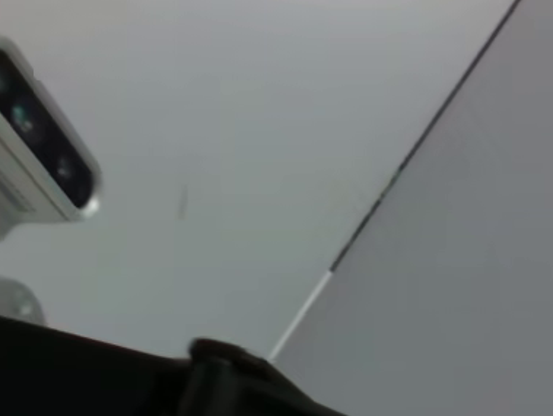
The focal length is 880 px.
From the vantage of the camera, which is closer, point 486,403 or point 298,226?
point 486,403

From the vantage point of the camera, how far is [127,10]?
0.737 m

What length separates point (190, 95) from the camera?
29.82 inches

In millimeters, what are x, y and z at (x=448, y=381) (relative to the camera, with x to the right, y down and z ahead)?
(127, 129, 657)

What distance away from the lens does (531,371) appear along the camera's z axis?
2.039ft

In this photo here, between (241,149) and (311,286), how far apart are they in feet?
0.474

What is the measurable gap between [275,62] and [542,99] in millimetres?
229

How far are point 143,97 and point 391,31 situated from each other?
23.3 cm

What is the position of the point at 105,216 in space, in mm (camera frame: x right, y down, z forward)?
(-142, 7, 730)

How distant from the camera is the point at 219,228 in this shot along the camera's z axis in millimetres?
775

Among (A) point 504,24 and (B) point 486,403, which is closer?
(B) point 486,403

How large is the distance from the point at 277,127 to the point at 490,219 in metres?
0.198

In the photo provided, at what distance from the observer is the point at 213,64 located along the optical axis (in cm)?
76.2

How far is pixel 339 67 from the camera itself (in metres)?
0.795

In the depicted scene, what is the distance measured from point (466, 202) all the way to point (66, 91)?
0.343 metres

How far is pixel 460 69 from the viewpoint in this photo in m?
0.840

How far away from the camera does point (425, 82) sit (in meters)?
0.824

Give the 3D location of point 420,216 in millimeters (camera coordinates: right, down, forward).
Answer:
(124, 8, 771)

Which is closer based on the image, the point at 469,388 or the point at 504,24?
the point at 469,388

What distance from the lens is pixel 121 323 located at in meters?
0.740

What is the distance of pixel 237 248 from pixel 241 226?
0.020 metres
